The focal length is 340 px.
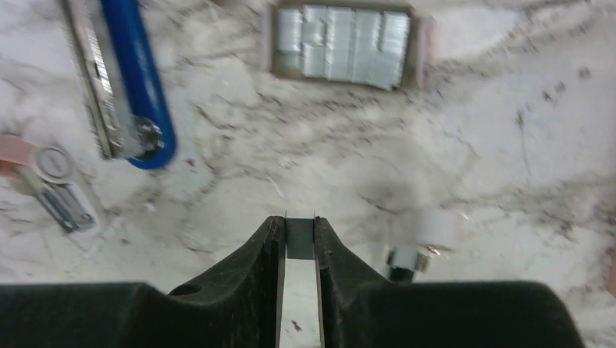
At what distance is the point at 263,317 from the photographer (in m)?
0.09

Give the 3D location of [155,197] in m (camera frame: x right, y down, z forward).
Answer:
(-0.102, 0.016, 0.228)

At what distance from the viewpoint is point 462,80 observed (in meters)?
0.18

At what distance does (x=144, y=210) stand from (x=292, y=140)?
0.12m

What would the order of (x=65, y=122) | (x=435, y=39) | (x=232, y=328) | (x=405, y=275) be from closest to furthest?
(x=232, y=328)
(x=435, y=39)
(x=405, y=275)
(x=65, y=122)

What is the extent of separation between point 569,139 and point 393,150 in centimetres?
9.3

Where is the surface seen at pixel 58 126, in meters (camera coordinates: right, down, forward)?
(-0.164, -0.032, 0.222)

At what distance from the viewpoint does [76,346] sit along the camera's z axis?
30mm

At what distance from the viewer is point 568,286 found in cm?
20.4

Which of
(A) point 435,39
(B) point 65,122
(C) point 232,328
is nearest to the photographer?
(C) point 232,328

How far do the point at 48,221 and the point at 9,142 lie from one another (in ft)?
0.25

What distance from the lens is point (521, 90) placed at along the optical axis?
17.7 centimetres

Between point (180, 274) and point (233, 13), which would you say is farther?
point (180, 274)

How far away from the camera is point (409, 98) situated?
18.7cm

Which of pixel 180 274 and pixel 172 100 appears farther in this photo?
pixel 180 274

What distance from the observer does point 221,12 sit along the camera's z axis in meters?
0.19

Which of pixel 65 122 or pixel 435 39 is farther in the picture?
pixel 65 122

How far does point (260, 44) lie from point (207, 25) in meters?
0.03

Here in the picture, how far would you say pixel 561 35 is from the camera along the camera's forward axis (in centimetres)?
16.8

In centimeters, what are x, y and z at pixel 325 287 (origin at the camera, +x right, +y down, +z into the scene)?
(0.4, 2.6, 7.5)

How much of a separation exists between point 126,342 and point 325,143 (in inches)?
6.88

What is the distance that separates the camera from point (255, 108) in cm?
20.0

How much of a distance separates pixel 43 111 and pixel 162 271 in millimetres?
132
